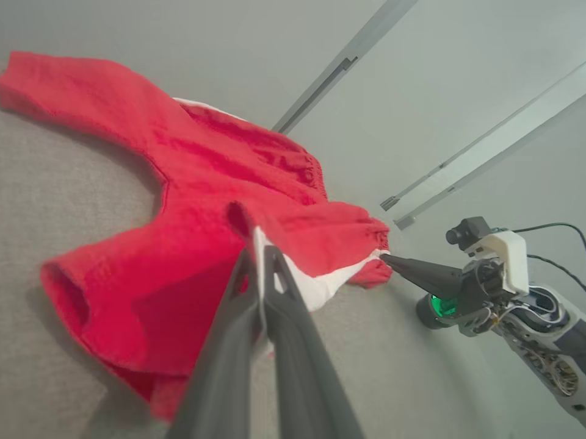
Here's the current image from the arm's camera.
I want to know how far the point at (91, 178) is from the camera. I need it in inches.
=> Estimated at 6.9 in.
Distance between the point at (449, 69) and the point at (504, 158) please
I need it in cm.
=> Roughly 70.5 cm in a straight line.
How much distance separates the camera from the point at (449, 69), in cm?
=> Somewhere near 84.4 cm.
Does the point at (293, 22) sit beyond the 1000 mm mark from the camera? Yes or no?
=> no
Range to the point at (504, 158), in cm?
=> Its depth is about 134.3 cm.
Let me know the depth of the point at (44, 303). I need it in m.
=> It's 0.119 m away.
